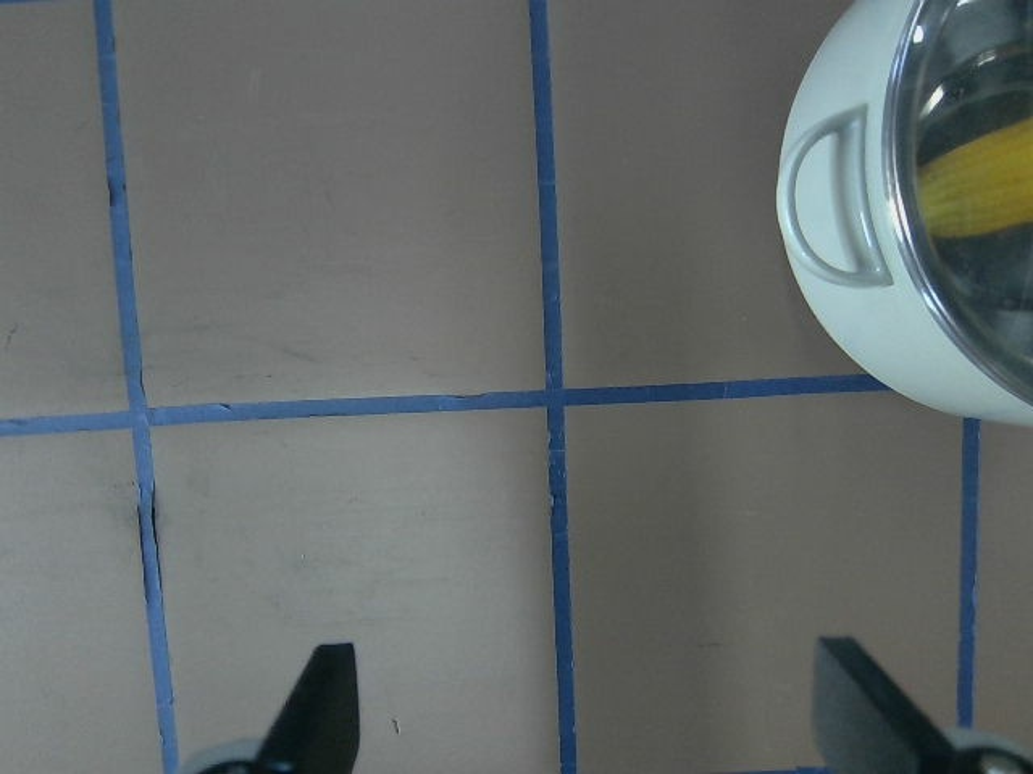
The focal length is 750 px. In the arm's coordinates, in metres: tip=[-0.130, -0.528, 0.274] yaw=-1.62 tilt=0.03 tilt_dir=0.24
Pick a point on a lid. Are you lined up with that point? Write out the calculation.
Lid: pixel (959, 112)
Spot straight below the gripper: (546, 451)
Error right in the image ≈ 0.199 m
Error up in the image ≈ 0.172 m
Image right, in the arm's axes = (cos(yaw), sin(yaw)) = (cos(-1.62), sin(-1.62)) = (-0.049, -0.999)
Image up, in the arm's axes = (-sin(yaw), cos(yaw)) = (0.999, -0.049)
Move = error right · image right + error up · image up = 0.199 · (-0.049, -0.999) + 0.172 · (0.999, -0.049) = (0.162, -0.207) m
New position = tip + move = (-0.130, -0.528) + (0.162, -0.207) = (0.032, -0.735) m
Distance to move = √(0.162² + (-0.207)²) = 0.263 m
Lined up (within 0.02 m)? 0.263 ≥ 0.02, so no
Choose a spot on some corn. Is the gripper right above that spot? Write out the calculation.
Corn: pixel (974, 189)
Spot straight below the gripper: (546, 451)
Error right in the image ≈ 0.193 m
Error up in the image ≈ 0.132 m
Image right, in the arm's axes = (cos(yaw), sin(yaw)) = (cos(-1.62), sin(-1.62)) = (-0.049, -0.999)
Image up, in the arm's axes = (-sin(yaw), cos(yaw)) = (0.999, -0.049)
Move = error right · image right + error up · image up = 0.193 · (-0.049, -0.999) + 0.132 · (0.999, -0.049) = (0.122, -0.199) m
New position = tip + move = (-0.130, -0.528) + (0.122, -0.199) = (-0.008, -0.727) m
Distance to move = √(0.122² + (-0.199)²) = 0.233 m
Lined up (within 0.02 m)? 0.233 ≥ 0.02, so no
